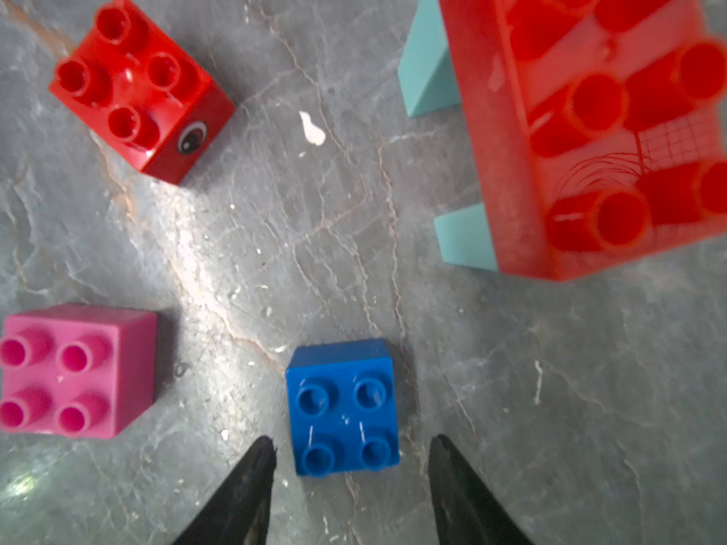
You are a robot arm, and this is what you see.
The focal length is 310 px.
Camera-to-pink brick @ x=77, y=373 range? Reply in plain English.
=> Looking through the camera, the pink brick @ x=77, y=373 is about 8.0 cm away.
Tell me if the eye @ x=192, y=138 is nearer to the camera than 4 cm. Answer yes or no.
=> no
Tell me how far into the scene the blue brick @ x=344, y=408 sits, measured from the camera. Reply in plain English.
=> Measured from the camera, the blue brick @ x=344, y=408 is 9.0 cm away.
Of the two, the surface at x=182, y=114 and the surface at x=548, y=461, which is closest to the camera? Reply in plain English.
=> The surface at x=182, y=114 and the surface at x=548, y=461 differ in depth, and the closer of them is the surface at x=182, y=114.
